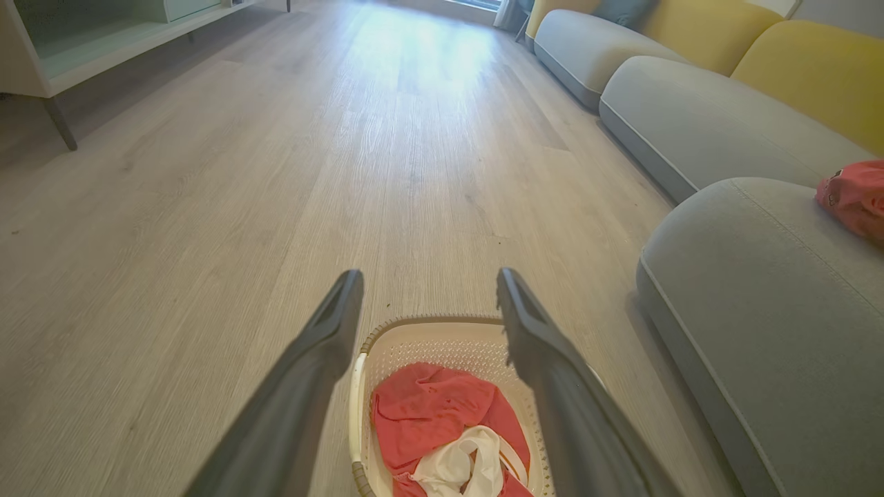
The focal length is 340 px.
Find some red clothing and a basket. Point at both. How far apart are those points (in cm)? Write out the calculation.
Red clothing: at (434, 401), depth ≈ 47.6 cm
Basket: at (458, 342), depth ≈ 50.2 cm
Offset in the image plane ≈ 8.4 cm
Depth offset = 50.2 - 47.6 = 2.6 cm
Total distance = sqrt(offset in the image plane^2 + depth offset^2) = sqrt(8.4^2 + 2.6^2) = 8.8 cm
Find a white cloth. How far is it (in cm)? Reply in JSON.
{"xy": [446, 470], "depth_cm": 41.8}
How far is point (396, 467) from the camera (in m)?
0.430
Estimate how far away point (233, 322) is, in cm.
57.3
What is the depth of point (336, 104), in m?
1.291
